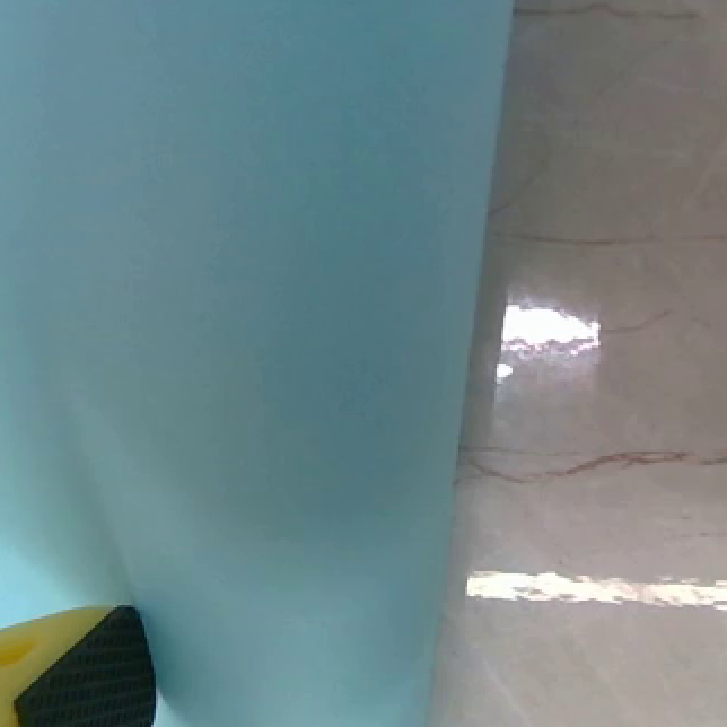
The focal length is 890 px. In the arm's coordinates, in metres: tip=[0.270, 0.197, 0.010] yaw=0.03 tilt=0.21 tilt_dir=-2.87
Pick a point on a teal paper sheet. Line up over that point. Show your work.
Teal paper sheet: pixel (134, 50)
Where the gripper would land: (493, 621)
Gap right in the picture ~ -0.027 m
Gap up in the picture ~ 0.061 m
Picture right, in the arm's axes = (cos(yaw), sin(yaw)) = (cos(0.03), sin(0.03)) = (1.000, 0.030)
Picture up, in the arm's axes = (-sin(yaw), cos(yaw)) = (-0.030, 1.000)
Move = gap right * picture right + gap up * picture up = -0.027 * (1.000, 0.030) + 0.061 * (-0.030, 1.000) = (-0.029, 0.060) m
Goal = tip + move = (0.270, 0.197) + (-0.029, 0.060) = (0.241, 0.257) m
Length of the move = sqrt((-0.029)**2 + 0.060**2) = 0.067 m
Lined up to begin with (within 0.02 m)? 0.067 >= 0.02, so no
